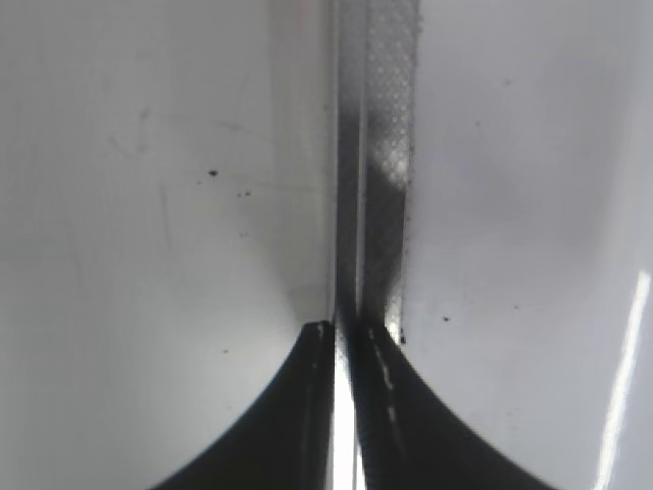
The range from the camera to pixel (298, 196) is 110 mm.
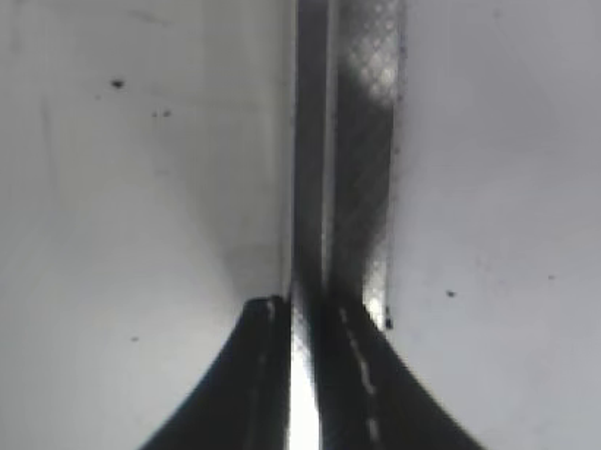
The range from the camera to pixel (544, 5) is 103 mm.
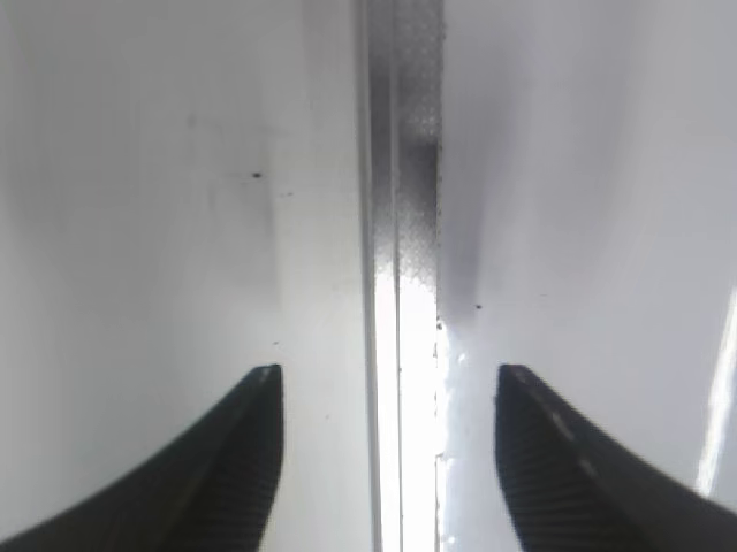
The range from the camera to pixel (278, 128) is 134 mm.
